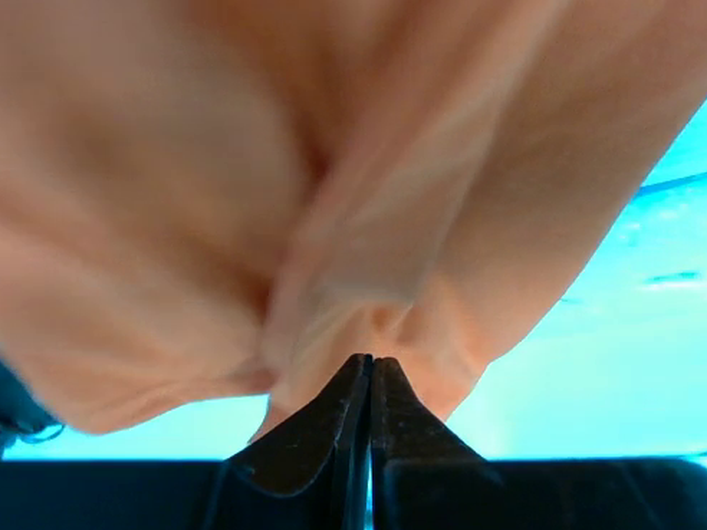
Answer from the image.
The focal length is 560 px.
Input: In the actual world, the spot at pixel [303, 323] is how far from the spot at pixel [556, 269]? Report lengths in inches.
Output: 3.0 in.
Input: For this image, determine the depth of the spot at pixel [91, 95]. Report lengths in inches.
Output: 4.3 in.
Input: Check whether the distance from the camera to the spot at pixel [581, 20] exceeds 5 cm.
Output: Yes.
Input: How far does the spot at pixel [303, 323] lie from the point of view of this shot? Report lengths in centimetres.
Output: 16.1 cm.
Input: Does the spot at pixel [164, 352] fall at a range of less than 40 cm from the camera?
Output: Yes.
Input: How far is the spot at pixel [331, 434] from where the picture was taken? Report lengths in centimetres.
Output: 9.0 cm.
